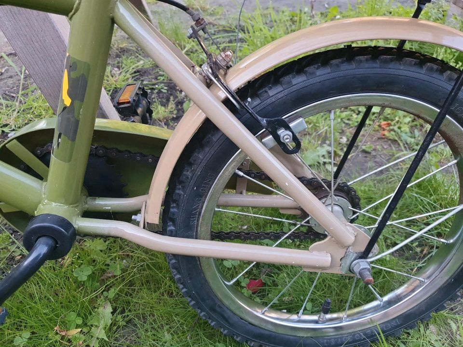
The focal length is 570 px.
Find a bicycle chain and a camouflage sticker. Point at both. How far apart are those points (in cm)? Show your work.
Bicycle chain: pixel (253, 174), depth ≈ 78.2 cm
Camouflage sticker: pixel (70, 107), depth ≈ 61.8 cm
Offset across the image ≈ 21.9 cm
Depth offset = 78.2 − 61.8 = 16.4 cm
Distance = √(offset across the image² + depth offset²) = √(21.9² + 16.4²) = 27.4 cm
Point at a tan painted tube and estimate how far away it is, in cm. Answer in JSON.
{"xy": [204, 245], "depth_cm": 66.1}
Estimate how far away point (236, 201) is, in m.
0.747
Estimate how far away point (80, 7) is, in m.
0.579
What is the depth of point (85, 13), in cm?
57.9
